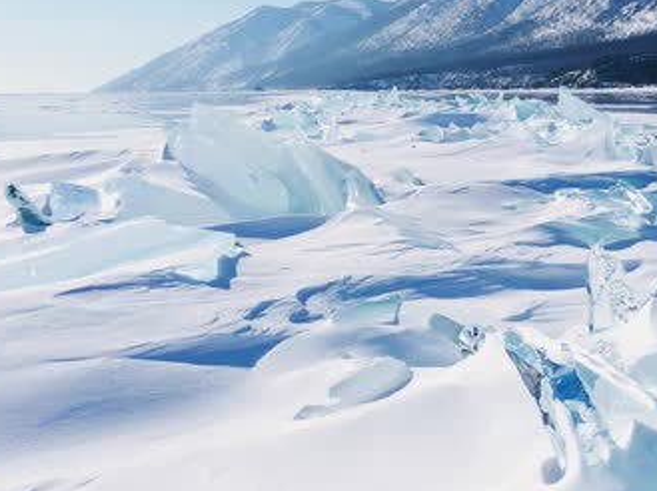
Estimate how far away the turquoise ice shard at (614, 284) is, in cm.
202.3
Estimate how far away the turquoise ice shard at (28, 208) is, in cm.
391.9
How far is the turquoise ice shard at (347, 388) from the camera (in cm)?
171.0
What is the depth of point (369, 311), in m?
2.27
